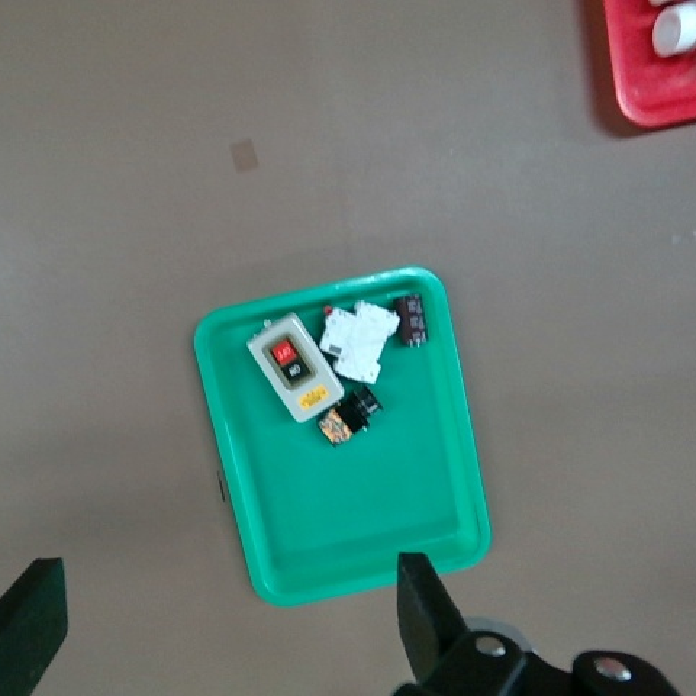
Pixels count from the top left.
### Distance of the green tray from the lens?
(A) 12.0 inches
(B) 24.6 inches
(B)

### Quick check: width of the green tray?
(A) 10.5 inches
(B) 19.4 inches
(A)

